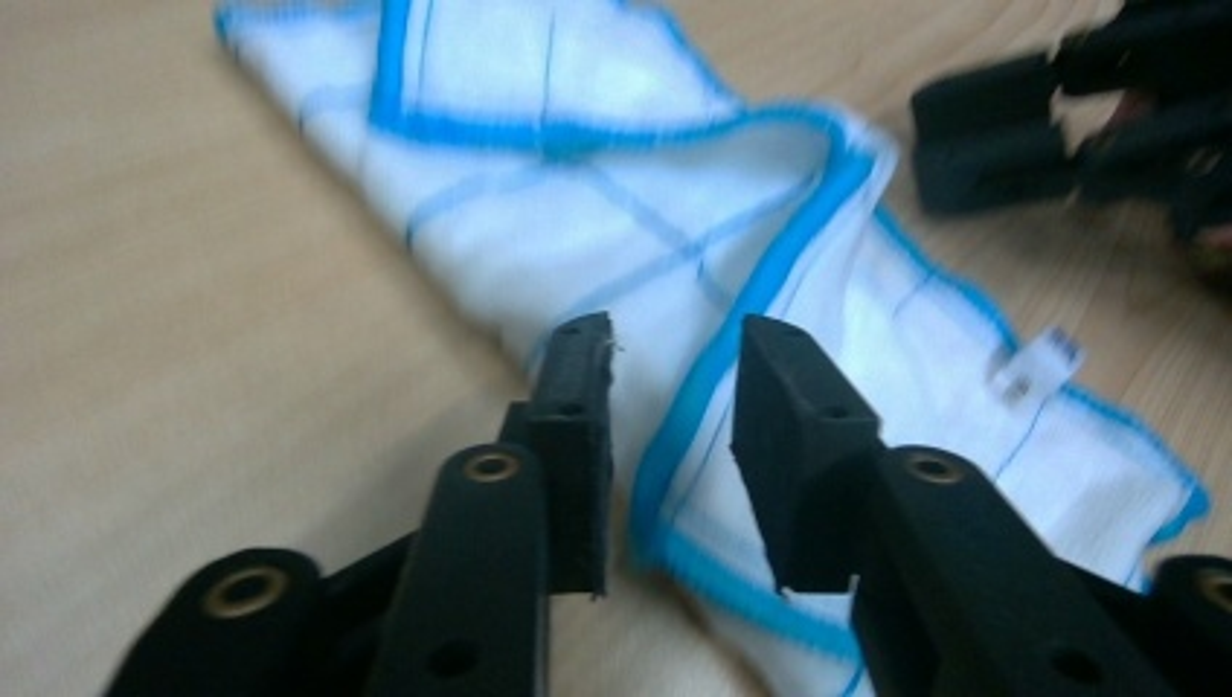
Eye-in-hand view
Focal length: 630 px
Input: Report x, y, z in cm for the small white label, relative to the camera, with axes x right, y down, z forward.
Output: (11.5, 0.6, 16.9)
